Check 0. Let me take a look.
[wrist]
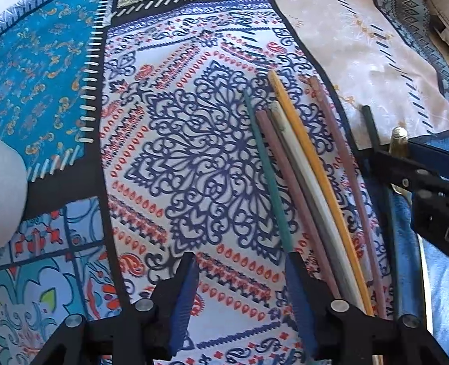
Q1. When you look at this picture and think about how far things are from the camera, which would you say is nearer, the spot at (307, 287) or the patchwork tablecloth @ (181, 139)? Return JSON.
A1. {"answer": "spot at (307, 287)"}

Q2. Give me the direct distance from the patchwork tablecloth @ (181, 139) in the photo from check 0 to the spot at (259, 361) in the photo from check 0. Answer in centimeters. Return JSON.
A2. {"answer_cm": 14.3}

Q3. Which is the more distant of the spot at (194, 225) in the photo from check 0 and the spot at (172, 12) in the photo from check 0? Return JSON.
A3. {"answer": "spot at (172, 12) in the photo from check 0"}

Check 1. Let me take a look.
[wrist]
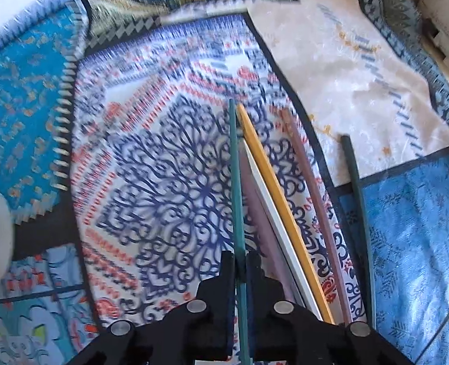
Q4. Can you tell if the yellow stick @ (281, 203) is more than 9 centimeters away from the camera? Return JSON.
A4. {"answer": true}

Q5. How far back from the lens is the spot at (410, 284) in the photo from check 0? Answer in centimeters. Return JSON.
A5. {"answer_cm": 12.5}

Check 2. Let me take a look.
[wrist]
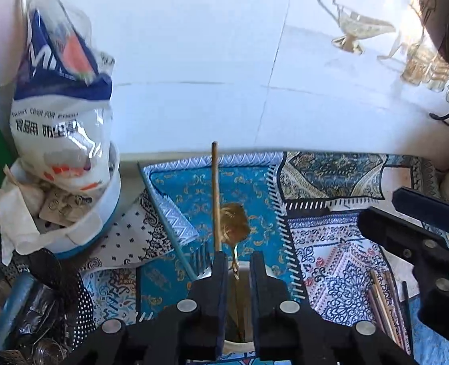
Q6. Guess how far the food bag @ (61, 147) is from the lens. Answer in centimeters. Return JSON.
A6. {"answer_cm": 21.6}

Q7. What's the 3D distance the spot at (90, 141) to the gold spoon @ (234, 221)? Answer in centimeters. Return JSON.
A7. {"answer_cm": 17.3}

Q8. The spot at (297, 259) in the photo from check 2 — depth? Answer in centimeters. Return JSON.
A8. {"answer_cm": 33.9}

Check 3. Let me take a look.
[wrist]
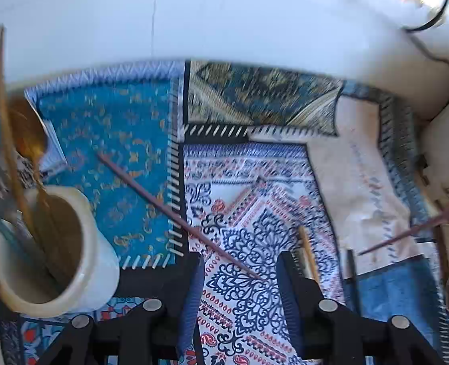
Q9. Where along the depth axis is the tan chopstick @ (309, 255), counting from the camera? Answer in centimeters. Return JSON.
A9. {"answer_cm": 24.4}

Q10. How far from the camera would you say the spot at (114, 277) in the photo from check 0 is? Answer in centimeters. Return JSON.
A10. {"answer_cm": 12.7}

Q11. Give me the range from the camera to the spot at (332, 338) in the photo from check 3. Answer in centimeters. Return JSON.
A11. {"answer_cm": 5.8}

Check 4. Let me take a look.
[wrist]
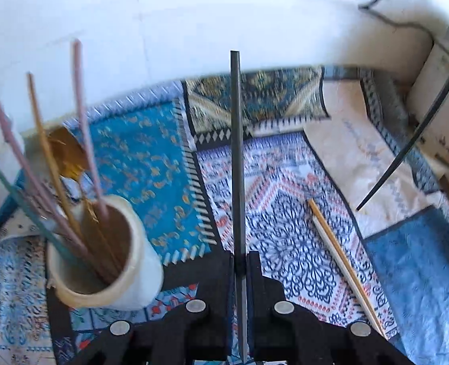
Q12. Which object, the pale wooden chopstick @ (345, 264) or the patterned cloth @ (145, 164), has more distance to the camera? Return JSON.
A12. {"answer": "patterned cloth"}

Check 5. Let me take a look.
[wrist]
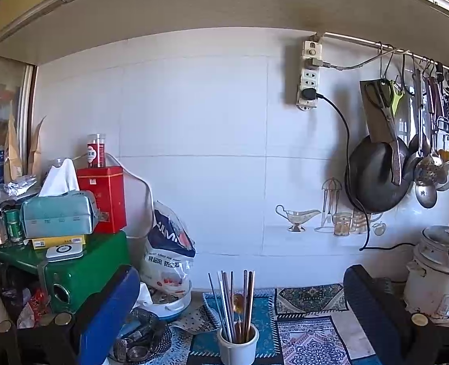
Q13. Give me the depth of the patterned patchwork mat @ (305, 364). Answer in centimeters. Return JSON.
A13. {"answer_cm": 44.0}

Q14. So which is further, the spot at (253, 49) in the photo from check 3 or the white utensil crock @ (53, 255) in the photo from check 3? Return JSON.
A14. {"answer": "spot at (253, 49) in the photo from check 3"}

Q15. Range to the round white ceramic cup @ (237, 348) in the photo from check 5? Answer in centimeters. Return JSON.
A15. {"answer_cm": 42.4}

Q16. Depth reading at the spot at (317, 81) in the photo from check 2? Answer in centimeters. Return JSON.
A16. {"answer_cm": 31.3}

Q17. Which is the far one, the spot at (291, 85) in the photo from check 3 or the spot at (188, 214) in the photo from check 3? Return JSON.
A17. {"answer": "spot at (291, 85) in the photo from check 3"}

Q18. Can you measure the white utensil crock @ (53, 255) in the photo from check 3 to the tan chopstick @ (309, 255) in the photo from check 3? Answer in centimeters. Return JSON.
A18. {"answer_cm": 24.6}

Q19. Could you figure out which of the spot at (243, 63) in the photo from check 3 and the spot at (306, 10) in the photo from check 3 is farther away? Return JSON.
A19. {"answer": "spot at (243, 63) in the photo from check 3"}

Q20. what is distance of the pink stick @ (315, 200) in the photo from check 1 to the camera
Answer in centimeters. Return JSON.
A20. {"answer_cm": 14.5}

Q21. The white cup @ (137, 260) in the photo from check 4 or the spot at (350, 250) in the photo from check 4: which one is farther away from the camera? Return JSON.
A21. {"answer": "spot at (350, 250) in the photo from check 4"}

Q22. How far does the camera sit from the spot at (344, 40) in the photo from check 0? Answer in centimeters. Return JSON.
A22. {"answer_cm": 18.7}

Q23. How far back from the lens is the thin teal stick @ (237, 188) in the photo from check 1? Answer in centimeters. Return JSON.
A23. {"answer_cm": 13.8}

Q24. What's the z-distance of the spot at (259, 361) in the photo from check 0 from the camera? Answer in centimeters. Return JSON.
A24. {"answer_cm": 11.4}

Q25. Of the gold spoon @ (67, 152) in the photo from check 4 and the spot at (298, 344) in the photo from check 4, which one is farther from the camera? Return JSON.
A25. {"answer": "gold spoon @ (67, 152) in the photo from check 4"}

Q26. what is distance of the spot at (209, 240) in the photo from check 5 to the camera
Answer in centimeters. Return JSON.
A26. {"answer_cm": 70.8}

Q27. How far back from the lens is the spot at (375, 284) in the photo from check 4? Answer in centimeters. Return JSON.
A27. {"answer_cm": 23.3}

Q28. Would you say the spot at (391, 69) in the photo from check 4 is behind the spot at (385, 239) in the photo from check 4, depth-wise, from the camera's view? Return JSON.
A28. {"answer": true}

